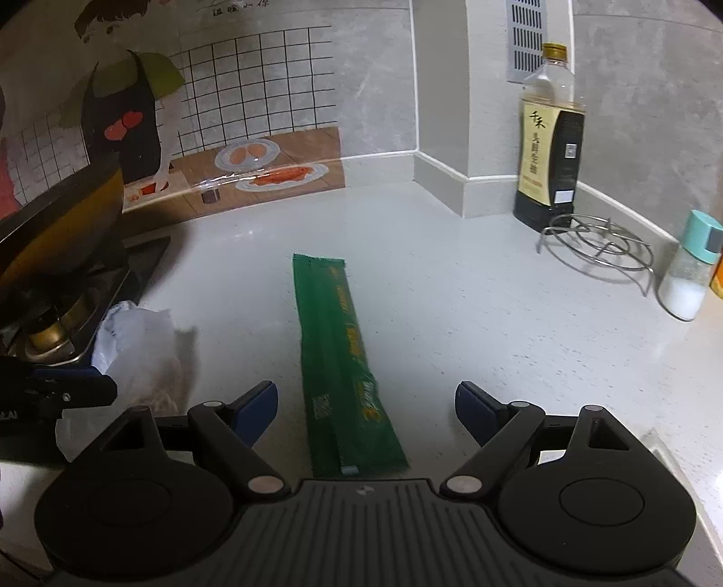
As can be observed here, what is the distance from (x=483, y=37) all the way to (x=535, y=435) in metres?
0.48

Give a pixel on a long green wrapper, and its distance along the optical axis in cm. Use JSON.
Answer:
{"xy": [344, 361], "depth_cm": 26.0}

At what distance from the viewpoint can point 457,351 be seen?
0.27m

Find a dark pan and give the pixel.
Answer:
(59,235)

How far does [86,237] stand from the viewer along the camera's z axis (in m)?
0.25

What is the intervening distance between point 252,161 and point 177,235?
18.5 cm

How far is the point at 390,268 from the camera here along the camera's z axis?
0.37 meters

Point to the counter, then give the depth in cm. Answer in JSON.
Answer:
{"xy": [497, 316], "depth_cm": 29.4}

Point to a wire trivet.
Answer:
(601, 246)

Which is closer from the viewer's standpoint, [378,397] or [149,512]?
[149,512]

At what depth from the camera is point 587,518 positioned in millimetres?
40

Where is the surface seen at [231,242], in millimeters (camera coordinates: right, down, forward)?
(-188, -95, 461)

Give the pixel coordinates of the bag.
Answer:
(136, 343)

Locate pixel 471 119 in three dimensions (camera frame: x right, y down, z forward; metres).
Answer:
(0.148, -0.257, 0.395)

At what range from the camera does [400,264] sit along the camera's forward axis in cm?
37.5

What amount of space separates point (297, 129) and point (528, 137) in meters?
0.38

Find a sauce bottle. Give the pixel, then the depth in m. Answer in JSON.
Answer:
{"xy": [549, 149], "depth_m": 0.349}

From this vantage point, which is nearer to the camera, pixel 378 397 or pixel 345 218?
pixel 378 397

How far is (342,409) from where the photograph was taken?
226 mm

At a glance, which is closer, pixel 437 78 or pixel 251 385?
pixel 251 385

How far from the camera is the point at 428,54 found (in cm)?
43.8

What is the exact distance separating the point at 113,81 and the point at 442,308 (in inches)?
25.74

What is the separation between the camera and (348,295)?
33.3cm
